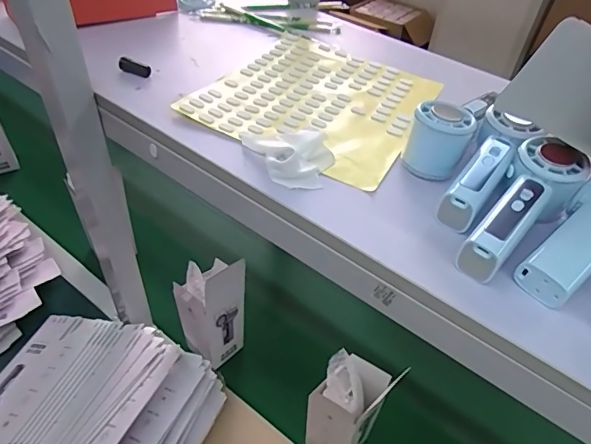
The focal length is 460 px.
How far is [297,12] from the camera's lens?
744mm

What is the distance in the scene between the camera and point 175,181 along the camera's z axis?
1.023 m

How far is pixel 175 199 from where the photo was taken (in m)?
1.072

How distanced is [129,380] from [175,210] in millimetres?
498

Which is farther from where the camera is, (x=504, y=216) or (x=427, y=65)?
(x=427, y=65)

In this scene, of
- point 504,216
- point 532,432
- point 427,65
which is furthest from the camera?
point 532,432

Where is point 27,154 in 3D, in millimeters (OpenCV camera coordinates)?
(-656, -165, 1129)

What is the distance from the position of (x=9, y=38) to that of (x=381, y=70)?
0.485 metres

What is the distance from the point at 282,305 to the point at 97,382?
0.439 metres

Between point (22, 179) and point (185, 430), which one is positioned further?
point (22, 179)

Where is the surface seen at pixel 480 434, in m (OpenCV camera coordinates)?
(0.353, 0.405, 0.880)

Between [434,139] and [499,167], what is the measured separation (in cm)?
6.2

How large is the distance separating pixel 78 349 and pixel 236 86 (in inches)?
19.63

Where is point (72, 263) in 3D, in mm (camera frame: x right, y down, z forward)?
(-438, 81, 909)

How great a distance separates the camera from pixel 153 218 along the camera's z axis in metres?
1.130

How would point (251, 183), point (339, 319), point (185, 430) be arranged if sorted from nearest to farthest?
point (251, 183) → point (185, 430) → point (339, 319)

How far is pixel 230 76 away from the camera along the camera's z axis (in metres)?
0.565

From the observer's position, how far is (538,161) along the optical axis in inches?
15.50

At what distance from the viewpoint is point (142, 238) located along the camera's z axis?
117.1cm

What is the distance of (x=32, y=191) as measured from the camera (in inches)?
43.57

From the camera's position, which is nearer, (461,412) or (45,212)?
(461,412)

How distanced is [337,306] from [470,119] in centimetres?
72.0

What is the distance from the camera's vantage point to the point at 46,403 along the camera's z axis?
67.5 centimetres
